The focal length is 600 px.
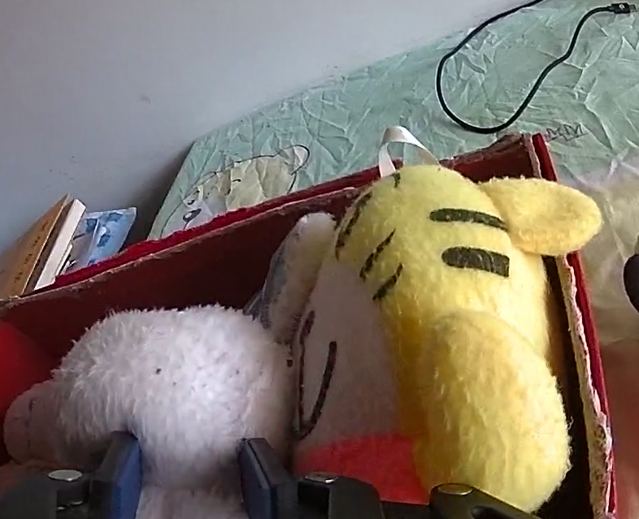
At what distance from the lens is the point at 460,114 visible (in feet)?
1.604

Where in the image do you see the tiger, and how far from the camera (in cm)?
(450, 326), 12.5 cm

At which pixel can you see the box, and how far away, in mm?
[580, 343], 134 mm

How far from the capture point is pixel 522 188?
158mm

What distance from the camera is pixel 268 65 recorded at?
0.653m

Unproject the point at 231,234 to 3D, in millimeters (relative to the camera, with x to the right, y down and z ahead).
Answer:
(-36, -10, 249)

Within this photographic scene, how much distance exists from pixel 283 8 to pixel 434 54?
16.5cm

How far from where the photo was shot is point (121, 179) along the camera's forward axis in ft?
2.524

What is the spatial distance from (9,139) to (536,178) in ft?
2.449

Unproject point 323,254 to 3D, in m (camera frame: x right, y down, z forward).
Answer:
(0.001, -0.002, 0.186)

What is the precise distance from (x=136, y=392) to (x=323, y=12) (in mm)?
556

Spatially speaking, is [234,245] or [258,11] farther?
[258,11]

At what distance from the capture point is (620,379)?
25.7cm

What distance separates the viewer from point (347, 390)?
0.468ft

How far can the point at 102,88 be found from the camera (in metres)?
0.683

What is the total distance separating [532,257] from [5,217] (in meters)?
0.857

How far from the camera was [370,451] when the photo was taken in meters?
0.128

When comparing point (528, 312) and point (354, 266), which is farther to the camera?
point (354, 266)

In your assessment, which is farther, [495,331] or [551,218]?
[551,218]
